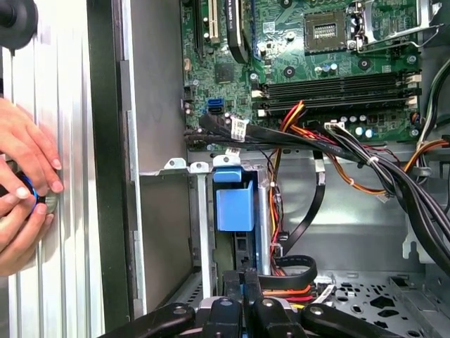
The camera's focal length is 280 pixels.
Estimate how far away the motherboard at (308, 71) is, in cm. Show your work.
Real size ≈ 24.3 cm
Edge pixels: (183, 71), (419, 71)
Apparent size = 419 − 183 = 236 px
Depth = focal length × real size / apparent size = 280 × 24.3 / 236 = 28.8 cm
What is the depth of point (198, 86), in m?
0.320
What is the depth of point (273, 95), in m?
0.294
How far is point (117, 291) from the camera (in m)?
0.175
